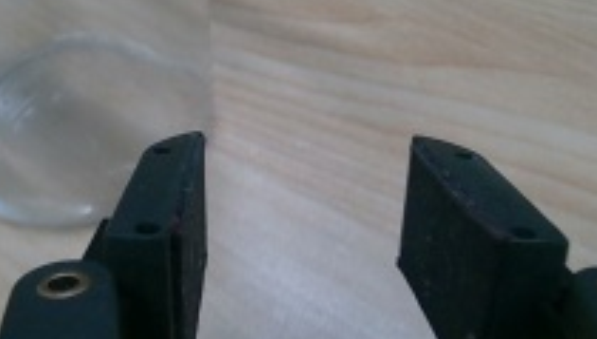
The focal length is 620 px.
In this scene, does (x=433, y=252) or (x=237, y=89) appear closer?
(x=433, y=252)

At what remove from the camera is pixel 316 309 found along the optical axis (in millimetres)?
143

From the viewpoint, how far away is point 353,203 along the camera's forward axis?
16.4 cm

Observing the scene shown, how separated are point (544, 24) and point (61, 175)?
0.547ft

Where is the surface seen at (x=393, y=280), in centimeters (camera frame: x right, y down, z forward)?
(2.2, 2.6, 14.9)

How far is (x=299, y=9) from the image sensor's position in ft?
0.71

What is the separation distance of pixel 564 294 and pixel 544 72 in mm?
141

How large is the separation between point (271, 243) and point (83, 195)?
4.9 centimetres

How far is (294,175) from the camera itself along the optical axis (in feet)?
0.55

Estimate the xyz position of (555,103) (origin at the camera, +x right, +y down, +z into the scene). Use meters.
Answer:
(0.077, -0.020, 0.192)

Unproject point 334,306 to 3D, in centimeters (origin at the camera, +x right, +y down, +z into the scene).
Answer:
(0.8, 3.1, 14.4)

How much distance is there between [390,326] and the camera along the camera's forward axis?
0.14m

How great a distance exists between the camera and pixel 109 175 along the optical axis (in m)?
0.15

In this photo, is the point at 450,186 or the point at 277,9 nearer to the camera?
the point at 450,186

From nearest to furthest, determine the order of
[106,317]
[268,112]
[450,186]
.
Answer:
[106,317] → [450,186] → [268,112]

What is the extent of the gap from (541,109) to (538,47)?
30mm

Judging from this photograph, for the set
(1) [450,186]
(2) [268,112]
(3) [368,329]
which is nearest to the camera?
(1) [450,186]

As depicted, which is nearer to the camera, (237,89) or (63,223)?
(63,223)

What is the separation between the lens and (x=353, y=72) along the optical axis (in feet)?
0.65

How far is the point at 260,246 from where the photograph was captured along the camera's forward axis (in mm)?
153

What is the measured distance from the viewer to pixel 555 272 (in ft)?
0.25

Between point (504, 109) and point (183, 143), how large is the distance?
12.1 cm
